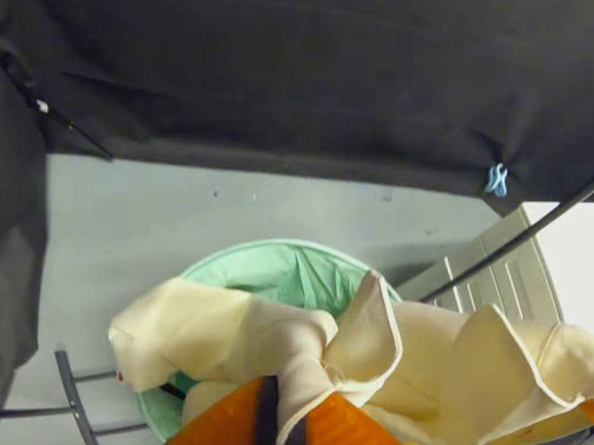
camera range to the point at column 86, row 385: 69 cm.
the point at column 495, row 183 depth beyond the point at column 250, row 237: 22 cm.
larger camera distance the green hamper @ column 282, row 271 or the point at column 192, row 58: The point at column 192, row 58.
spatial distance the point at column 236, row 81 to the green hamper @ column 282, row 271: 52 cm.
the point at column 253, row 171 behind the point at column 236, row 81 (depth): 31 cm.
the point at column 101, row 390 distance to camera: 70 cm.
